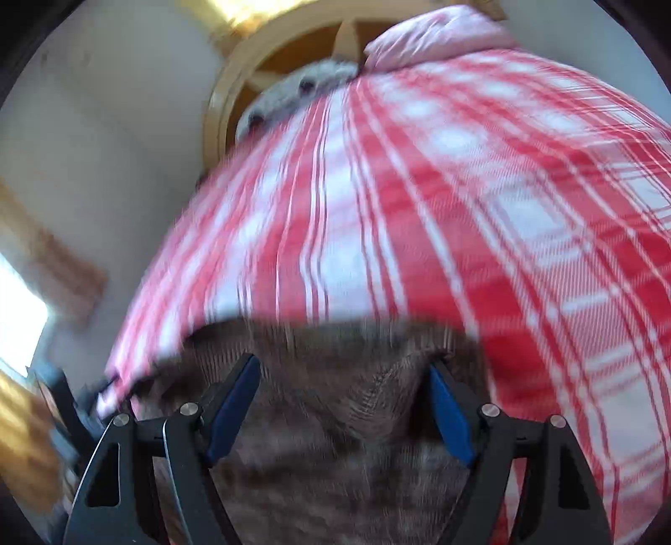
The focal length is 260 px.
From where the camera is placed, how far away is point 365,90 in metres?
0.59

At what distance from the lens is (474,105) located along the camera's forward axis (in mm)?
276

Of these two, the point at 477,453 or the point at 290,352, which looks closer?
the point at 477,453

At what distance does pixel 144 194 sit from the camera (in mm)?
1380

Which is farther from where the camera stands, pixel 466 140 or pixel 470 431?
pixel 466 140

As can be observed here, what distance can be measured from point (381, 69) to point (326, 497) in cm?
105.7

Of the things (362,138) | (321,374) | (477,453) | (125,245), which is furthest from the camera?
(125,245)

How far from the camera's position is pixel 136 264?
4.131 feet

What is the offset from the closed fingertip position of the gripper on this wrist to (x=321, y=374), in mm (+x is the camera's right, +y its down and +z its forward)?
(-11, 20, 27)

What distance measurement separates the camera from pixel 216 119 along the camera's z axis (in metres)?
1.16

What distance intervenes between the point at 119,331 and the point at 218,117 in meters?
1.38

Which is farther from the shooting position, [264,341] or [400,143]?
[400,143]

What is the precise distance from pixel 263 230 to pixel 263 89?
1236 millimetres

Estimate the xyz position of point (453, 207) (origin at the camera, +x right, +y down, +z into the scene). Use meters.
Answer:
(0.098, -0.067, 0.194)

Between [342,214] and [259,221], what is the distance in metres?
0.17

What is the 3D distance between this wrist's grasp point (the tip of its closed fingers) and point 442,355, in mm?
52

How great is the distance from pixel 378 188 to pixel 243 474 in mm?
300

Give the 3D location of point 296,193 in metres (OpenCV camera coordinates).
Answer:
(-0.063, -0.140, 0.370)

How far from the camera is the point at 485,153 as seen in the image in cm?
21.0

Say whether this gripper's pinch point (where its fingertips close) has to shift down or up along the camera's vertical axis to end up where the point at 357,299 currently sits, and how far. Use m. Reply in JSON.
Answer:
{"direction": "up", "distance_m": 0.026}

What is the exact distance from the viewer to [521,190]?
16.5 centimetres

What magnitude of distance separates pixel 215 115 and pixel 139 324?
4.254 feet

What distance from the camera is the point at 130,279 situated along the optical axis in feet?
3.93

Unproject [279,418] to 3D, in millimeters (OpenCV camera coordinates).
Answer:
(-40, 91, 157)

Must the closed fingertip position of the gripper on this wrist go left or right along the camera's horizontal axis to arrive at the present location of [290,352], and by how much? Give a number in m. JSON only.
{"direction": "left", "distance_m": 0.035}

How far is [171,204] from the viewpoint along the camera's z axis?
5.238 ft

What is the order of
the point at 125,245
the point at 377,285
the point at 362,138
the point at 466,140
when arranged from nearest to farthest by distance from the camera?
the point at 377,285 → the point at 466,140 → the point at 362,138 → the point at 125,245
